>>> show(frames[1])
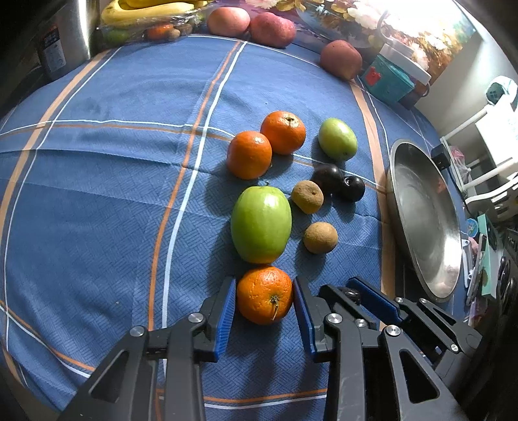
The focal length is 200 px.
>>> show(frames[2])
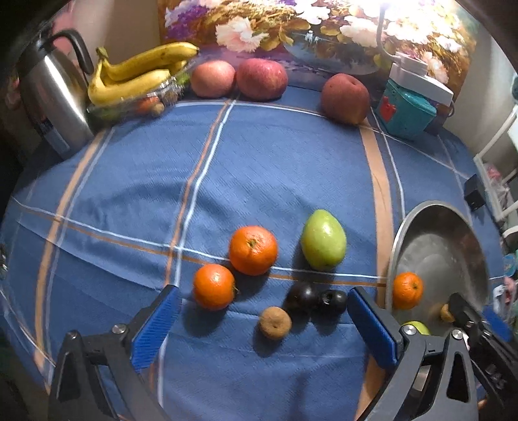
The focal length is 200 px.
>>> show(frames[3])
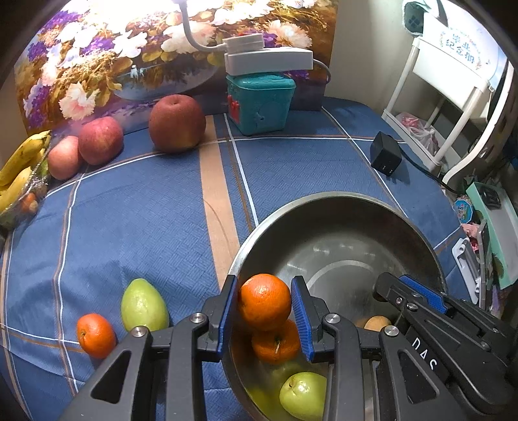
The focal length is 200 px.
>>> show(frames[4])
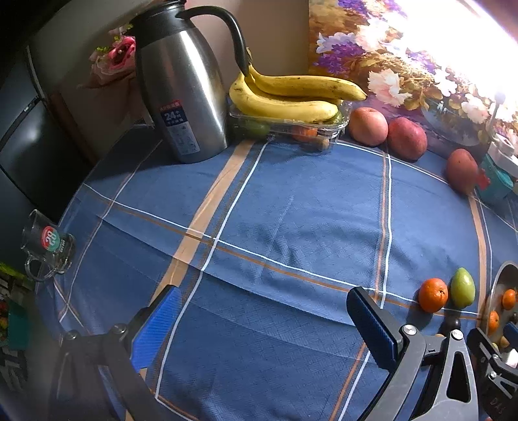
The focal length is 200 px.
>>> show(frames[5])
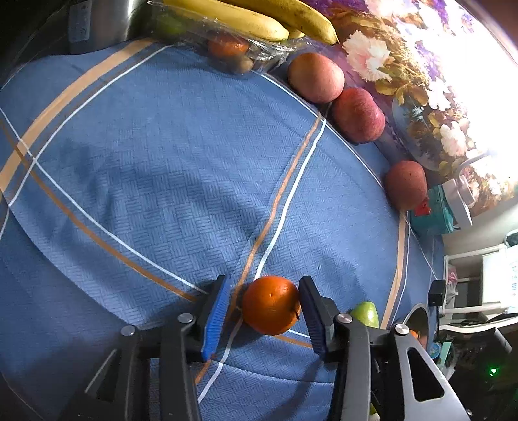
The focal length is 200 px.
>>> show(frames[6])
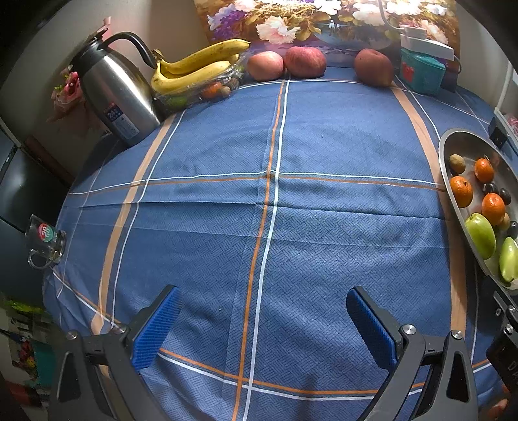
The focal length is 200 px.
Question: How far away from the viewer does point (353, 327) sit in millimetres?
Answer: Roughly 136 mm from the viewpoint.

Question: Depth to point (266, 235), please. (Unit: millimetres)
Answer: 187 mm, roughly.

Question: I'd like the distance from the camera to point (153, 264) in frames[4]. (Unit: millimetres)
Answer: That's 222 mm.

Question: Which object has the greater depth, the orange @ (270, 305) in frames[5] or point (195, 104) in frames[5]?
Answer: Point (195, 104) in frames[5] lies farther out.

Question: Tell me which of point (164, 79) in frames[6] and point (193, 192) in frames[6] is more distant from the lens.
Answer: I'd go with point (164, 79) in frames[6].

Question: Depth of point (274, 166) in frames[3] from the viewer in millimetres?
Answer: Close to 228 mm.

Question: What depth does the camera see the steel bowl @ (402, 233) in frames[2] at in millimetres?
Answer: Estimated at 152 mm.

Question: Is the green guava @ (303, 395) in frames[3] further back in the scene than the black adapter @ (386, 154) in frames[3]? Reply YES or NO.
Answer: NO

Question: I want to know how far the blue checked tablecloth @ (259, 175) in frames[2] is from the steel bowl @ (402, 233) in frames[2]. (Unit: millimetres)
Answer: About 154 mm apart.

